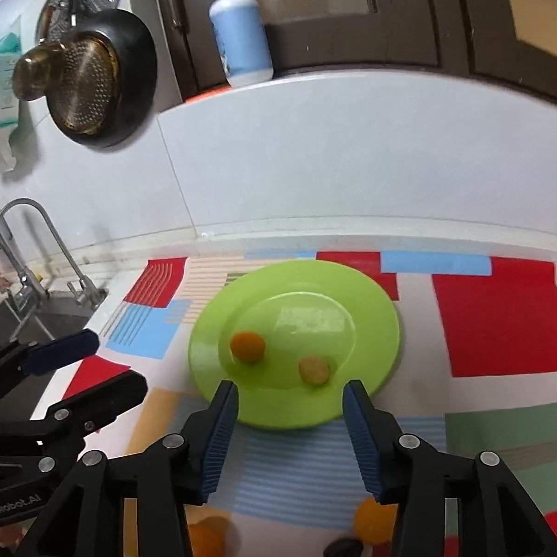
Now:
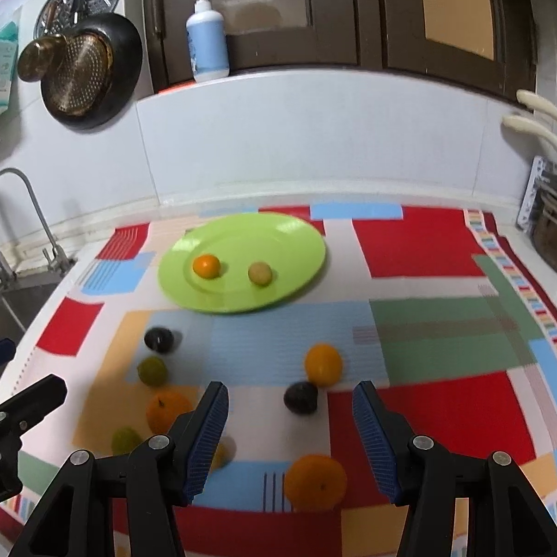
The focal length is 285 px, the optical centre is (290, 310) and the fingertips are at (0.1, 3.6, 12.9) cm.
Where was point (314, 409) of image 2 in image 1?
out of view
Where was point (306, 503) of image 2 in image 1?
out of view
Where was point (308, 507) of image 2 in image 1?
out of view
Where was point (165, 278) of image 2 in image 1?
[197, 351]
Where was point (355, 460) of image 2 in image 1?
out of view
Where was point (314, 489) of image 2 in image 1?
out of view
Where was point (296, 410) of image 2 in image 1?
out of view
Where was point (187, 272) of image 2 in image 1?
[223, 348]
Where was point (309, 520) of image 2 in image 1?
out of view
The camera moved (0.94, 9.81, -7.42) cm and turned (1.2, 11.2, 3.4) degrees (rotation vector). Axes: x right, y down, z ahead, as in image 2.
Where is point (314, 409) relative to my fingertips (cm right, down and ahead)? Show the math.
In image 1: out of view, so can't triangulate
Depth ≈ 20.4 cm
Right of the camera ≈ 1.8 cm
Down from the camera ≈ 7.4 cm
From the fingertips = (right, down, depth) - fingertips = (1.8, 7.4, 20.4) - (0.1, 3.6, 12.9) = (1.7, 3.8, 7.5) cm
Between the fingers? no
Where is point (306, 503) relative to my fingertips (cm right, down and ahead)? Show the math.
In image 1: out of view, so can't triangulate
Depth ≈ 14.4 cm
Right of the camera ≈ 1.0 cm
Down from the camera ≈ 11.7 cm
From the fingertips = (right, down, depth) - fingertips = (1.0, 11.7, 14.4) - (0.1, 3.6, 12.9) = (0.9, 8.1, 1.5) cm
Between the fingers? no
